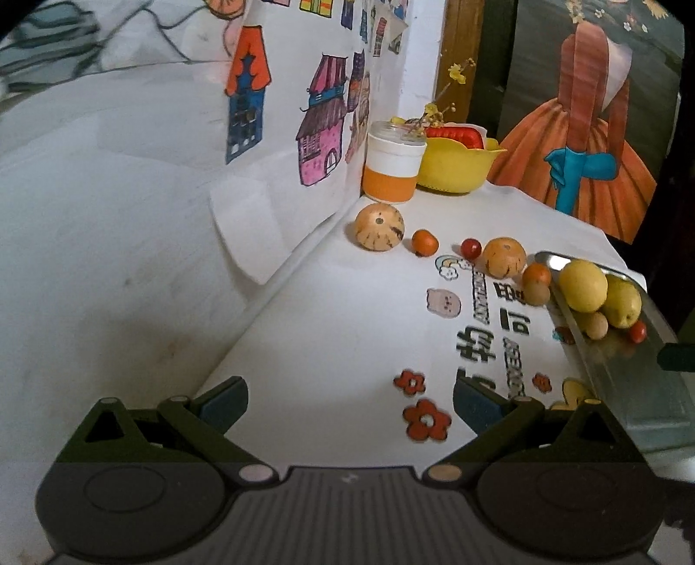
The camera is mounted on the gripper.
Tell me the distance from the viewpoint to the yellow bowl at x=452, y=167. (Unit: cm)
44.7
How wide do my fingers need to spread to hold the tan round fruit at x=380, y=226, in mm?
49
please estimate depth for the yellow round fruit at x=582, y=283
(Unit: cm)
26.3
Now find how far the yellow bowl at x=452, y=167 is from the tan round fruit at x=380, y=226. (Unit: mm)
232
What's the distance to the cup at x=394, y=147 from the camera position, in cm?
38.1
